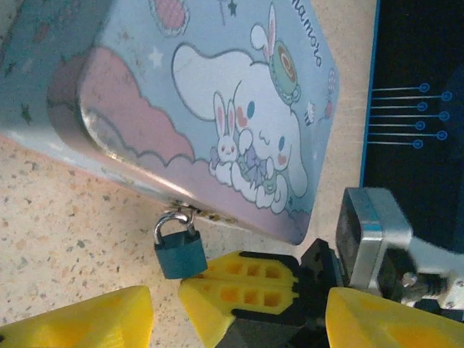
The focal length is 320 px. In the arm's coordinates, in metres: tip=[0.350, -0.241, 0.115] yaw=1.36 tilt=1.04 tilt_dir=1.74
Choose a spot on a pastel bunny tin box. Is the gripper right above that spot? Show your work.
Pastel bunny tin box: at (189, 94)
Spot straight below the gripper: (51, 241)
Error right in the image ≈ 0.011 m
Error up in the image ≈ 0.062 m
Image right, in the arm's axes = (cos(yaw), sin(yaw)) = (cos(1.36), sin(1.36)) = (0.209, 0.978)
Image up, in the arm's axes = (-sin(yaw), cos(yaw)) = (-0.978, 0.209)
Move = error right × image right + error up × image up = 0.011 × (0.209, 0.978) + 0.062 × (-0.978, 0.209) = (-0.058, 0.024) m
Goal = tip + move = (0.350, -0.241) + (-0.058, 0.024) = (0.292, -0.217) m
Distance to move = √((-0.058)² + 0.024²) = 0.063 m
Lined up (within 0.02 m)? 0.063 ≥ 0.02, so no
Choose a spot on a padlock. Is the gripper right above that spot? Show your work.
Padlock: at (180, 252)
Spot straight below the gripper: (51, 241)
Error right in the image ≈ 0.044 m
Error up in the image ≈ -0.011 m
Image right, in the arm's axes = (cos(yaw), sin(yaw)) = (cos(1.36), sin(1.36)) = (0.209, 0.978)
Image up, in the arm's axes = (-sin(yaw), cos(yaw)) = (-0.978, 0.209)
Move = error right × image right + error up × image up = 0.044 × (0.209, 0.978) + (-0.011) × (-0.978, 0.209) = (0.020, 0.041) m
Goal = tip + move = (0.350, -0.241) + (0.020, 0.041) = (0.370, -0.200) m
Distance to move = √(0.020² + 0.041²) = 0.046 m
Lined up (within 0.02 m)? 0.046 ≥ 0.02, so no
